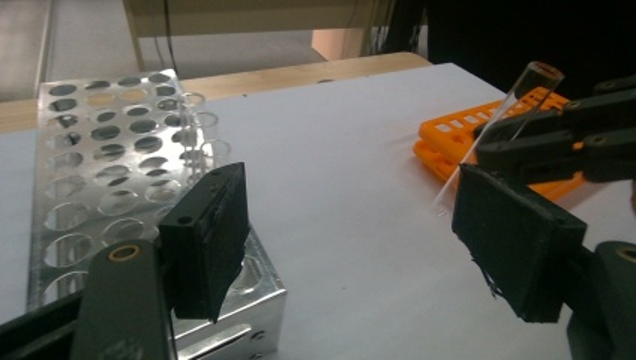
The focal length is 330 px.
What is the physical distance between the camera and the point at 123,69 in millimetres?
1787

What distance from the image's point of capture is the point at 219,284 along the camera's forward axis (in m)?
0.077

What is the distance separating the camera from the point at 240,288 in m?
0.154

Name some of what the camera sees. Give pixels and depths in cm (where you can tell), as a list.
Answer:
- orange rack [464, 147]
- held tube [518, 96]: 14.6 cm

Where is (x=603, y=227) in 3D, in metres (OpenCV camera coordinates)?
(0.285, 0.047, 0.322)

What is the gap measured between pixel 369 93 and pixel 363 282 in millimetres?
302

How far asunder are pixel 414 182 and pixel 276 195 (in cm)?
14.4

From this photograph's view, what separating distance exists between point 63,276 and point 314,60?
7.027 feet

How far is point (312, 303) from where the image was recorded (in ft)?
0.751

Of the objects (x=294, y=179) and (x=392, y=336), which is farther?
(x=294, y=179)

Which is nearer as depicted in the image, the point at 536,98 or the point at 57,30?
the point at 536,98

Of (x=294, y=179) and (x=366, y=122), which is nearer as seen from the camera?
(x=294, y=179)

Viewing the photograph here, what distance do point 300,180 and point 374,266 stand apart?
110mm

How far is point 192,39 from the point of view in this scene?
7.041ft

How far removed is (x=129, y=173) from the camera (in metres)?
0.198

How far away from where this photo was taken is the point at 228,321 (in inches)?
5.76

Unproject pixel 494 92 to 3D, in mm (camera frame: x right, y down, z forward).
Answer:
(284, -142, 522)

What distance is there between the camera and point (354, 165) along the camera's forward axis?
346 millimetres
